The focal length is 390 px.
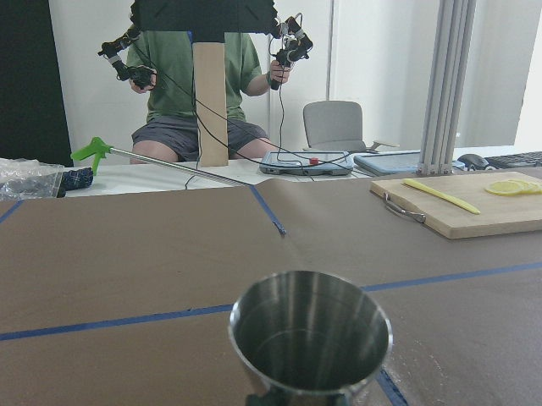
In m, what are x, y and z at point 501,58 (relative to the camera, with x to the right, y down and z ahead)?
(1.442, -0.919, 2.455)

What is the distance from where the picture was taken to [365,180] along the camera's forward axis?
79.9cm

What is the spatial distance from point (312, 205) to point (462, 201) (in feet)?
0.766

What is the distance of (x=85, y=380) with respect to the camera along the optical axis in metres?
0.291

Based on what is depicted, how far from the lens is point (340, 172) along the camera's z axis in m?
1.225

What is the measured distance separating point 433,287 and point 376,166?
86.7 cm

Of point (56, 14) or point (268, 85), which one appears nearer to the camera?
point (268, 85)

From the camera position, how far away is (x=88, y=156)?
1215 mm

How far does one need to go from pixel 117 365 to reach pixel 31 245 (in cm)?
29.0

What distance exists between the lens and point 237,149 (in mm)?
1658

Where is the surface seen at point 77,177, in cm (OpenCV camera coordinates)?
(-53.0, -7.7, 107.7)

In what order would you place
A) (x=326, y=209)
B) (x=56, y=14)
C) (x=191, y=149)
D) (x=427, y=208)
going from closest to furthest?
(x=427, y=208), (x=326, y=209), (x=191, y=149), (x=56, y=14)

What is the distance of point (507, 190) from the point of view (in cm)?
65.8

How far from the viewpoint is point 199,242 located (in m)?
0.520

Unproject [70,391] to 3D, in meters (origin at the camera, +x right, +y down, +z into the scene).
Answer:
(-0.144, 0.134, 0.281)

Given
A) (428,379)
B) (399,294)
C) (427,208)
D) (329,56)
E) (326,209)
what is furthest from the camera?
(329,56)

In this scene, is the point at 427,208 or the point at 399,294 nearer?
the point at 399,294

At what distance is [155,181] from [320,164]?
505 millimetres

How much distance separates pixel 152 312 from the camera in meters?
0.372

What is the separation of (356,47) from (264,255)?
2.547m

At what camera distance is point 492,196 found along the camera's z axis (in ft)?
2.123

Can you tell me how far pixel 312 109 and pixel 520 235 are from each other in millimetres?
1923

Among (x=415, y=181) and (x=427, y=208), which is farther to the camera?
(x=415, y=181)
